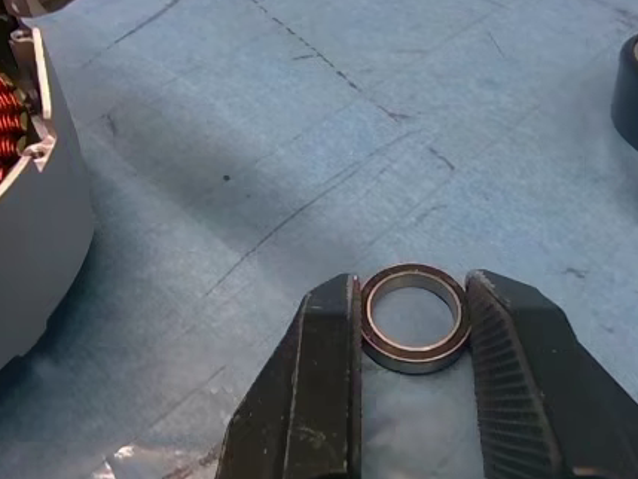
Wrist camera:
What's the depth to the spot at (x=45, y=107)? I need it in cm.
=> Approx. 8.9 centimetres
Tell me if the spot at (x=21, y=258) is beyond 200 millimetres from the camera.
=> Nope
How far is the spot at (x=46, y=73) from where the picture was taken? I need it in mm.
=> Approx. 93 millimetres
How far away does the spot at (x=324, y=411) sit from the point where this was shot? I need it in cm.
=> Approx. 6.6 centimetres
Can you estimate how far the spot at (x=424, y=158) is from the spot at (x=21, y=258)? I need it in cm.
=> Approx. 8.4 centimetres
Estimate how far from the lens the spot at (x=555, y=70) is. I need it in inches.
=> Approx. 6.1 inches
